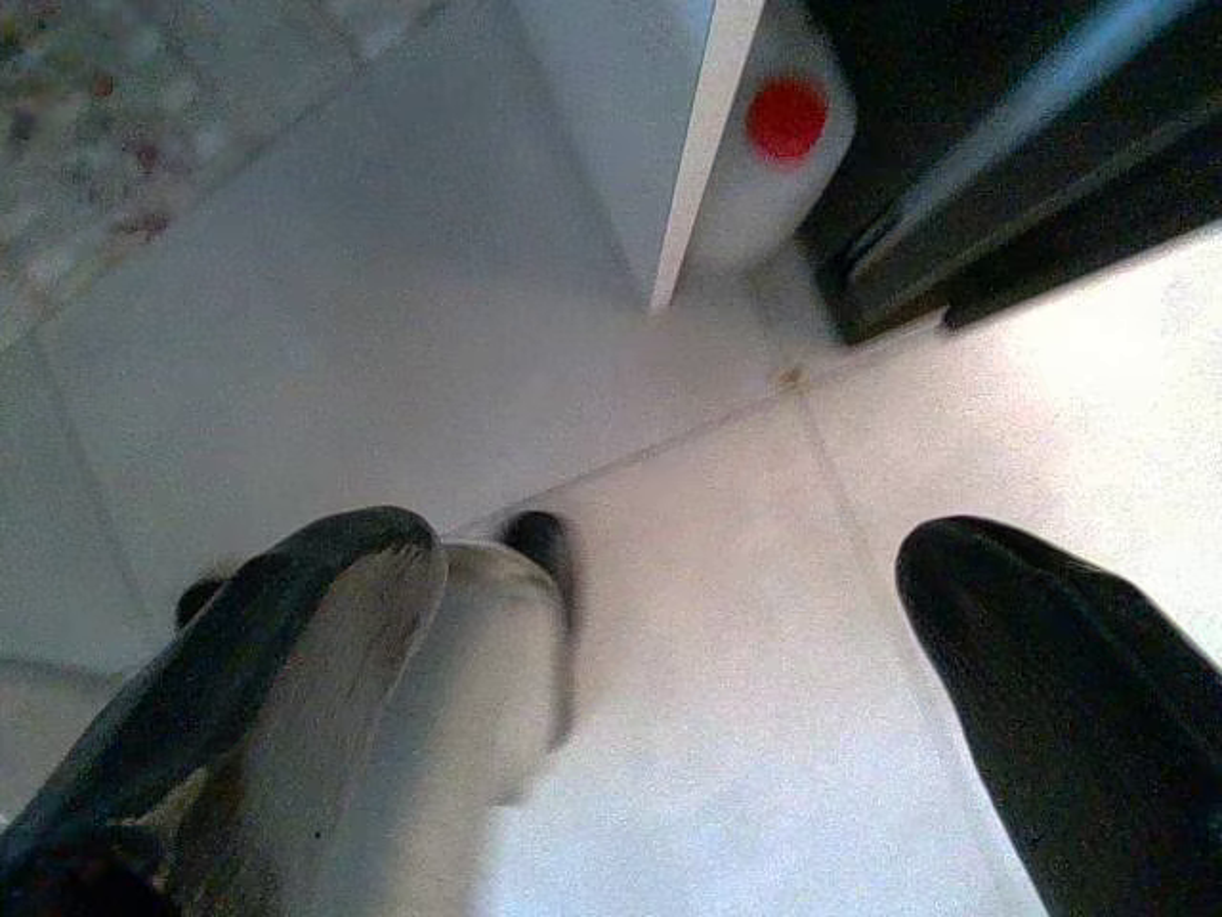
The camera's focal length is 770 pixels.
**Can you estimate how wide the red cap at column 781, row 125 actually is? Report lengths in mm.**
41mm.

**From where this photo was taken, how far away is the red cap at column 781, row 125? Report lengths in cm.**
39.5cm.

